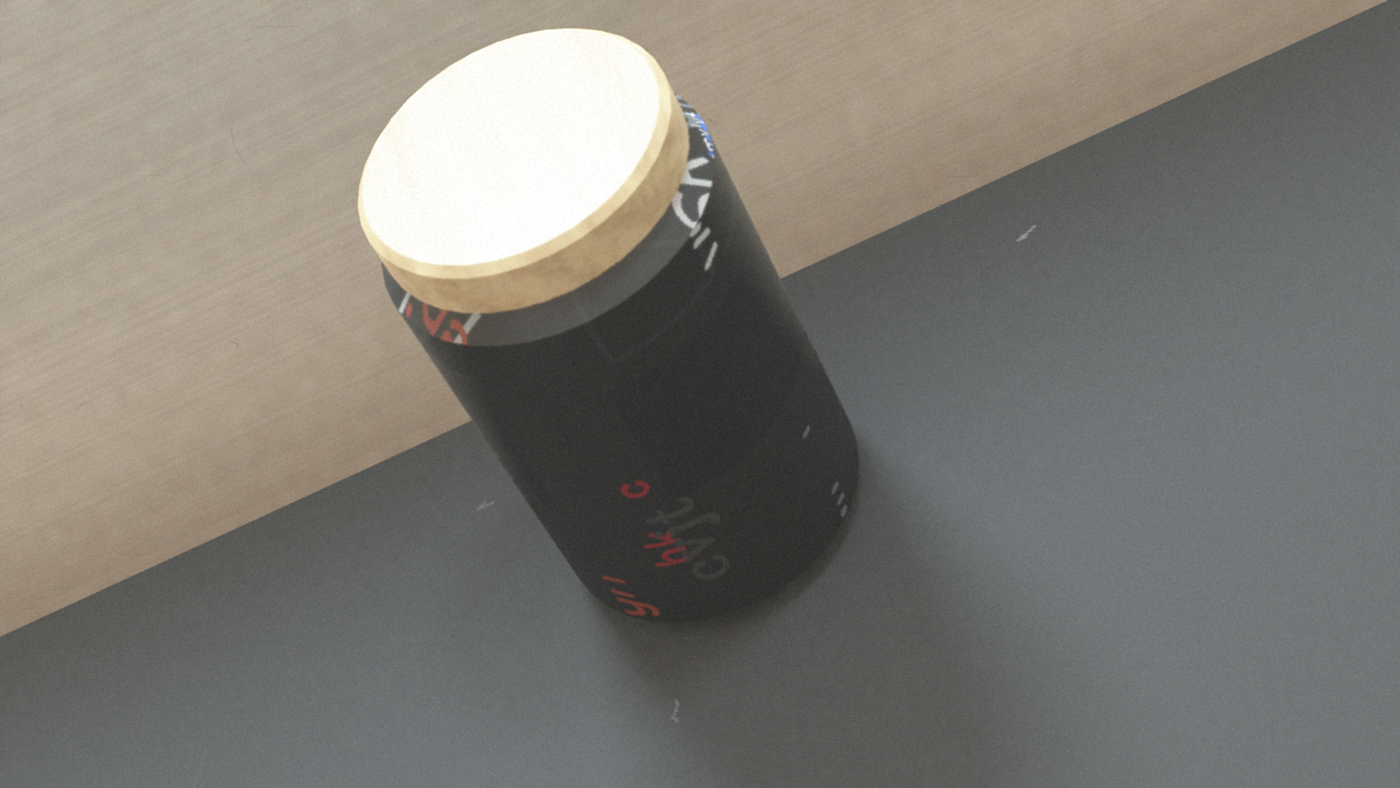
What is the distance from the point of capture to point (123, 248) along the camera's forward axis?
69.6 centimetres

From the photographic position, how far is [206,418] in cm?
74.9

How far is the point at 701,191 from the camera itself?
1.639ft

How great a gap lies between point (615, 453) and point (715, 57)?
0.217 meters

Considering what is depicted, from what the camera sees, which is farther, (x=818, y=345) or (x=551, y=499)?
(x=818, y=345)

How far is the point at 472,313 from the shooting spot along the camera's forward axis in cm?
49.5

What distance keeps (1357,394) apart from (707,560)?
15.5cm

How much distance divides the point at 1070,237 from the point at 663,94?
156 millimetres

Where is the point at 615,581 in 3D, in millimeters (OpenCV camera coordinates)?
(-20, 44, 562)

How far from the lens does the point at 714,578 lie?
0.555 metres

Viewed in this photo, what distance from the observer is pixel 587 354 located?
49.5 cm

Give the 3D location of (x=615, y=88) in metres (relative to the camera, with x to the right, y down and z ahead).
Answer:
(-0.018, -0.064, 0.500)

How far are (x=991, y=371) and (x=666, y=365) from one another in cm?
11.8

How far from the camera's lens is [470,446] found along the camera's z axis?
2.095 feet

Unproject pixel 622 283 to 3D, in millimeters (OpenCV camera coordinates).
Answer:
(-16, -23, 489)

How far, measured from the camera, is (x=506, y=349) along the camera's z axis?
0.494 metres

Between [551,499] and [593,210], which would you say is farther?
[551,499]

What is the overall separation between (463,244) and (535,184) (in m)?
0.020

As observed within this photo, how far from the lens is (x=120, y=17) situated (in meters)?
0.643

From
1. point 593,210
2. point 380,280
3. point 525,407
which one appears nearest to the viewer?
point 593,210

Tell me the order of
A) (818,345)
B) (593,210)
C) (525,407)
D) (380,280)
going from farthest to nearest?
(380,280) → (818,345) → (525,407) → (593,210)

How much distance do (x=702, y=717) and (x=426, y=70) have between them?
22.2 centimetres
